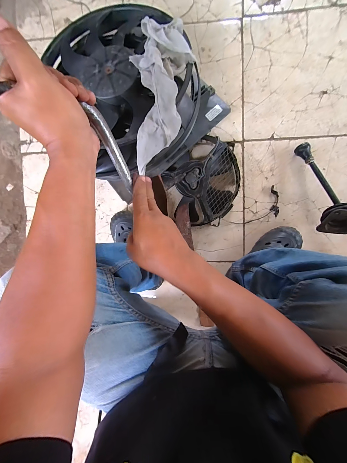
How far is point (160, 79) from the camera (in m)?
0.390
